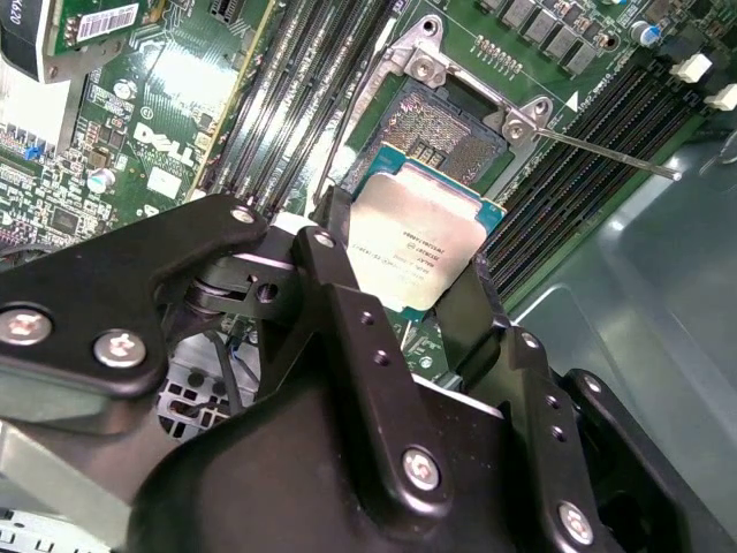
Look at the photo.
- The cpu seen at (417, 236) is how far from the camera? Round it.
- approx. 15 cm
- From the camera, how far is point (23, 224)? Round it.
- approx. 22 cm
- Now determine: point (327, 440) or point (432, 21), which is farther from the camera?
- point (432, 21)
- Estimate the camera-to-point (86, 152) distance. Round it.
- approx. 20 cm
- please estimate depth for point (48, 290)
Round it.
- approx. 6 cm
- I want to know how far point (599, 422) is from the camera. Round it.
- approx. 10 cm
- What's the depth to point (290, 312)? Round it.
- approx. 11 cm
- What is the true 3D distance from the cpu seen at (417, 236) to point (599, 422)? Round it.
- approx. 8 cm
